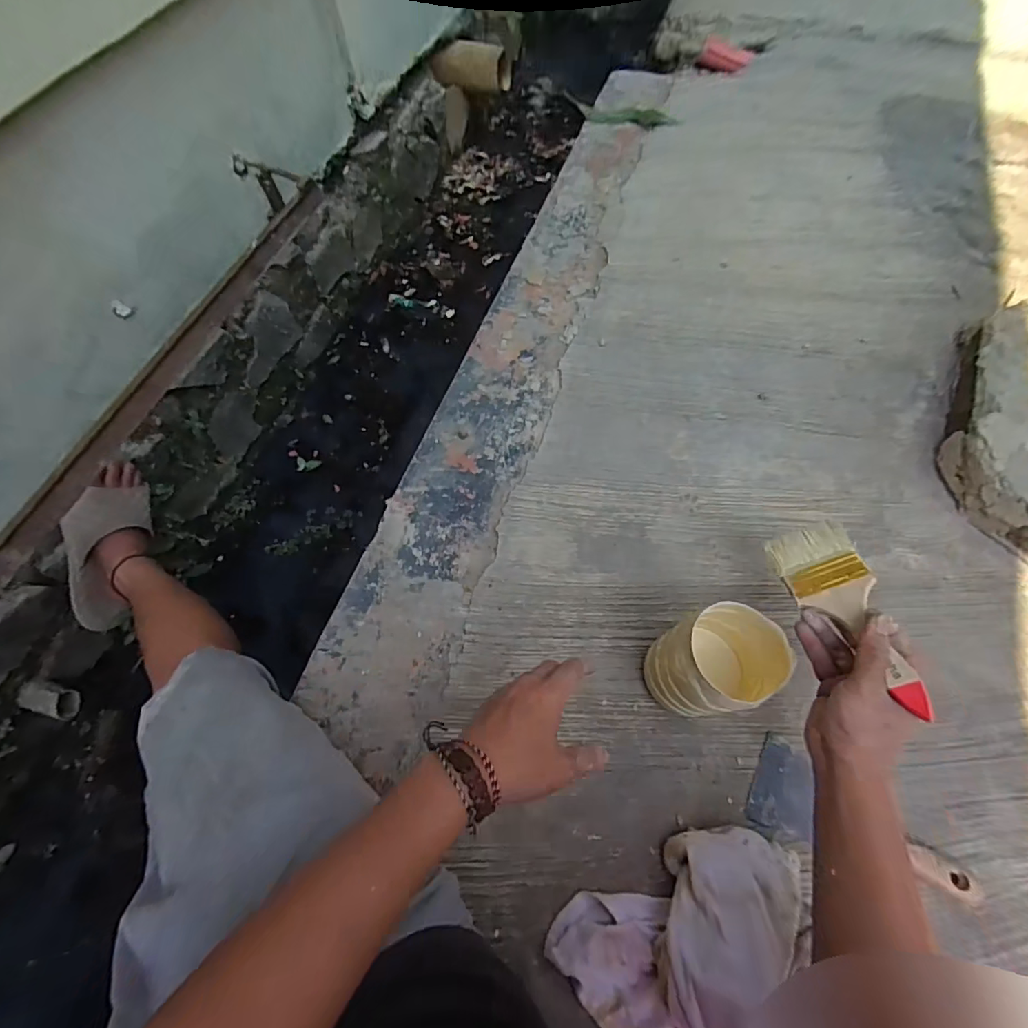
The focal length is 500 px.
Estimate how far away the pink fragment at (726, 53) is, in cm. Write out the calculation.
Edge pixels: (704, 42), (752, 60)
True size ≈ 11.9 cm
Size in the image = √((752 - 704)² + (60 - 42)²) = 51 px
Depth = focal length × true size / size in the image = 500 × 11.9 / 51 = 116.7 cm
